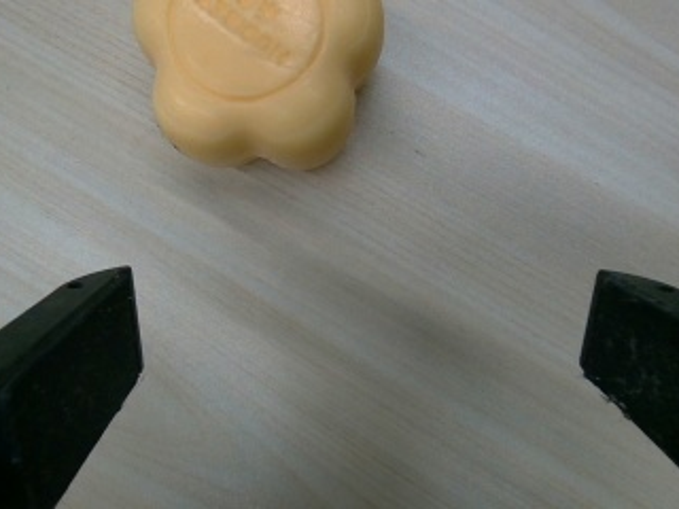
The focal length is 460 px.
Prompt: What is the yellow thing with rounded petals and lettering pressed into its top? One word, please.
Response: Soap

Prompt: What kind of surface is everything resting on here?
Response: It is a pale surface with a wood-grain pattern.

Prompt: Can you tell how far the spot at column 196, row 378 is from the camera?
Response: About 14.1 cm.

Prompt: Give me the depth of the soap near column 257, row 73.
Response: Somewhere near 10.6 cm.

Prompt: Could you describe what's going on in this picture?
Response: A yellow, flower-shaped bar of soap with raised lettering lies near the top of the view on a pale wood-grain surface. Two dark gripper fingers reach in from the left and right edges, with nothing held between them.

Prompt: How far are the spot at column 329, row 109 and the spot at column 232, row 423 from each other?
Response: Close to 9.7 cm.

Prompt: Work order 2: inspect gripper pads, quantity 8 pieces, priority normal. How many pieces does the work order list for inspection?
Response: 8 pieces

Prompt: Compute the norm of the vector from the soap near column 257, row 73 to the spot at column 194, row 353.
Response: Around 8.5 cm.

